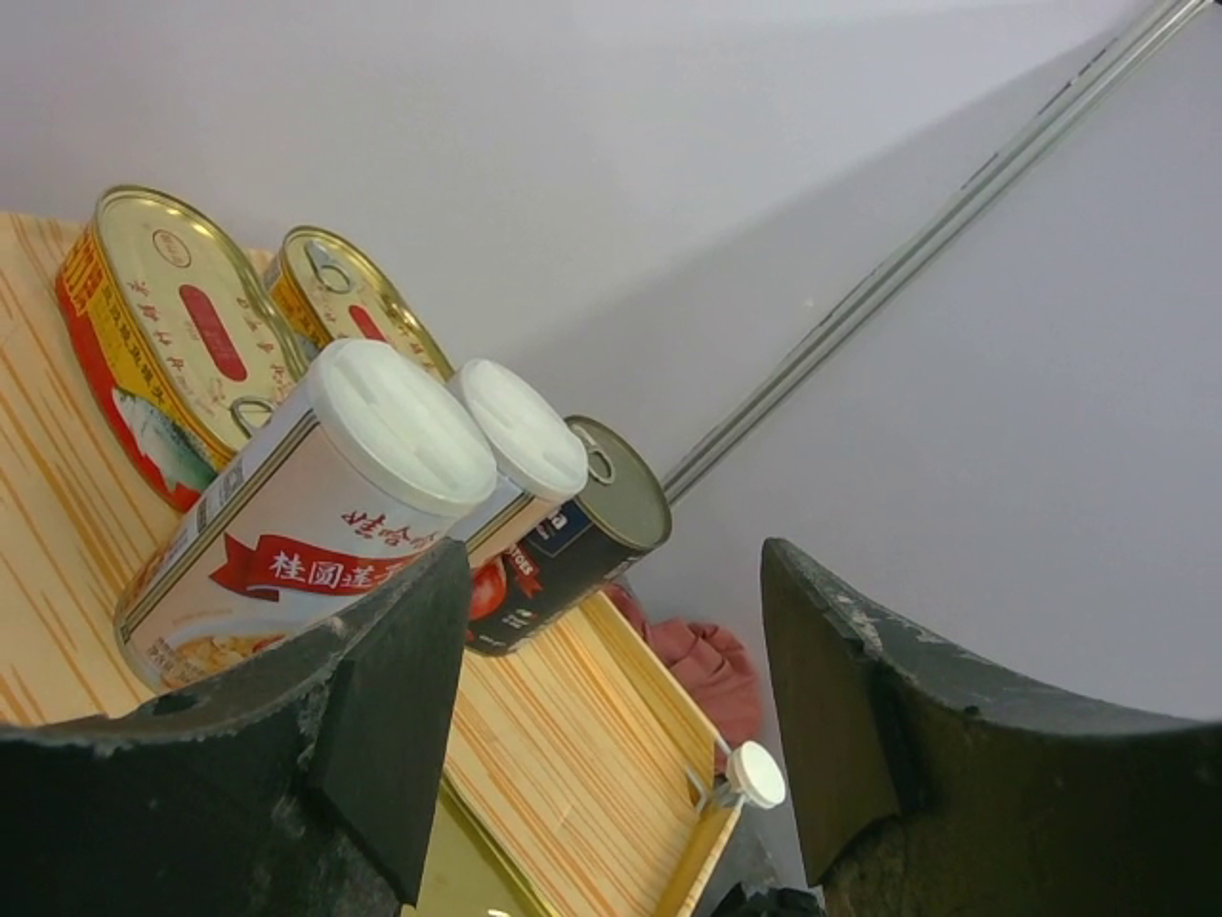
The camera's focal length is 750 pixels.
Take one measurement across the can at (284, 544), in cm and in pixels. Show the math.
Actual size ≈ 13.2 cm
Edge pixels: (147, 682), (443, 386)
Size in pixels = √((443 − 147)² + (682 − 386)²) = 419 px
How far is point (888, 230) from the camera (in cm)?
87.6
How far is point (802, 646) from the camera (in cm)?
11.2
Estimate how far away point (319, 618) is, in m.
0.23
